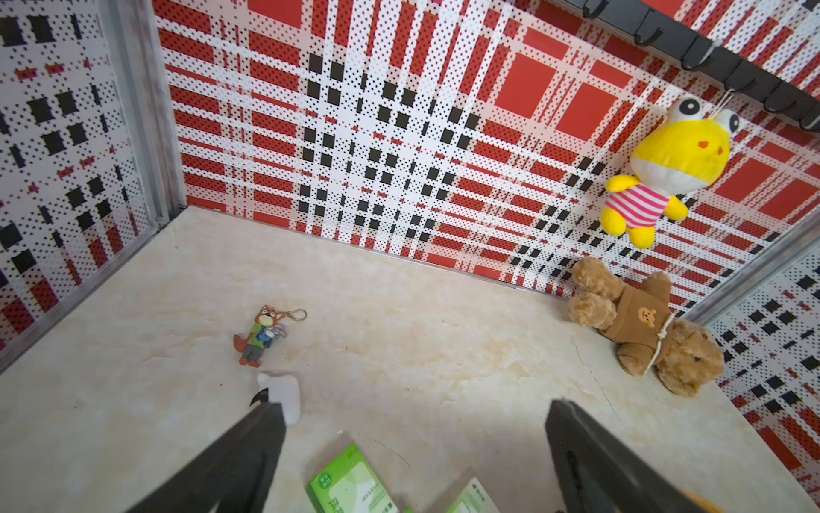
[request] How much should the claw move across and up or down to aim at the green packet near column 346, row 488?
[reply] 63mm to the left, 217mm down
[request] Depth reading at the small white plush near column 277, row 387?
[reply] 317mm
[request] How much does the wrist need to advance for the fingertips to be even with the green packet near column 346, row 488?
[reply] 84mm
[request] How deep is the fox keychain near column 266, row 332 relative to the fingertips, in the gripper's pointing direction?
[reply] 223mm
[request] Looking at the image, is the small white plush near column 277, row 387 situated on the gripper's left or right?
[reply] left
